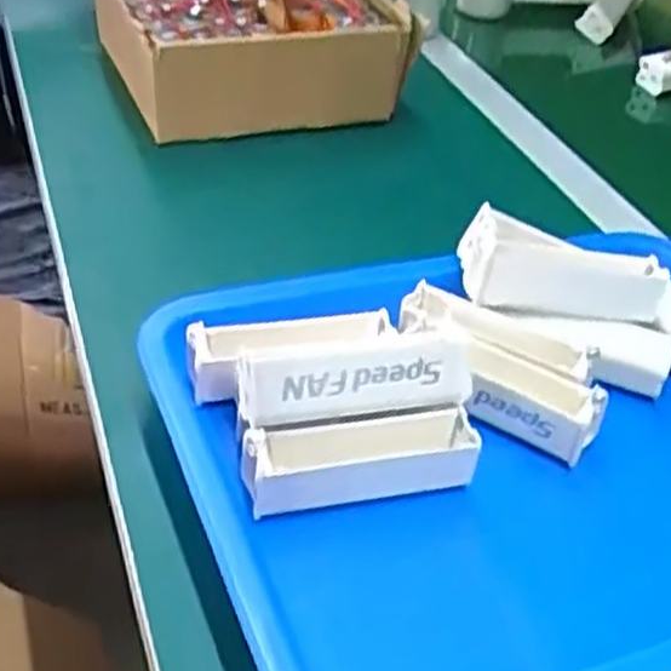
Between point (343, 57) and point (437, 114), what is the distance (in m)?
0.100

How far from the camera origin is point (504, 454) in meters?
0.454

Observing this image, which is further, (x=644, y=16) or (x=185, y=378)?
(x=644, y=16)

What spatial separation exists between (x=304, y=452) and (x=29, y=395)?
35.75 inches

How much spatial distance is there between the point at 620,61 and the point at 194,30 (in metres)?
0.590

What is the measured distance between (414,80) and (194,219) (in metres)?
0.210

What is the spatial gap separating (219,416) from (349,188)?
0.363 m

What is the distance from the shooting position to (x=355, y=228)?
0.831m

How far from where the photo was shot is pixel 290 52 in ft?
2.286

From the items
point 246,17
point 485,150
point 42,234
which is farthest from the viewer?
point 42,234

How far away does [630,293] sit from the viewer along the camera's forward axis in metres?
0.510

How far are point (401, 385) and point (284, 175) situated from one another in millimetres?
387

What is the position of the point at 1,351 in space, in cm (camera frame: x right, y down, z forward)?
(-41.4, 2.0, 118.3)

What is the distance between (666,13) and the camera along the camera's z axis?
1.162m

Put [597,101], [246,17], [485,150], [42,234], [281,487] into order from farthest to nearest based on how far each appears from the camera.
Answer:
[597,101] → [42,234] → [485,150] → [246,17] → [281,487]

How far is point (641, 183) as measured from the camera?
1207 mm

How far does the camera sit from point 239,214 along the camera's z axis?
0.784 metres

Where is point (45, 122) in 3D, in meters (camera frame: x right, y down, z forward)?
(-0.252, -0.185, 0.831)

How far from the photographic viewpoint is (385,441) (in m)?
0.426

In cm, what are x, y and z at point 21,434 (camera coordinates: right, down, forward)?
(-42.9, 13.5, 130.1)

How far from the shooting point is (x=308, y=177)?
2.558ft

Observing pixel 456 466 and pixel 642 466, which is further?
pixel 642 466

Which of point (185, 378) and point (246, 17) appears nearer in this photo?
point (185, 378)
